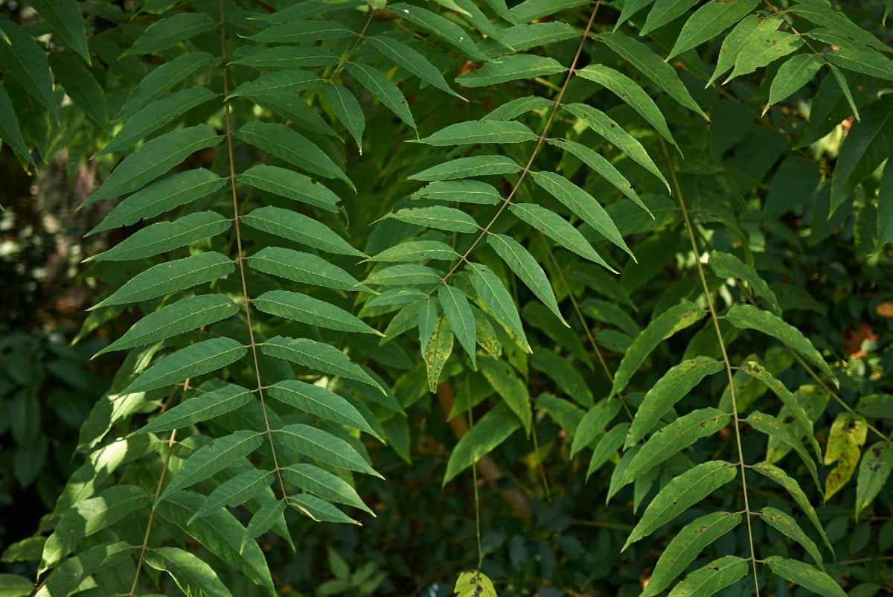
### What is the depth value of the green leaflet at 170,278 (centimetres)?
Its depth is about 96.3 cm.

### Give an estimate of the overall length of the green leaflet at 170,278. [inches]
Maybe 3.9 in.

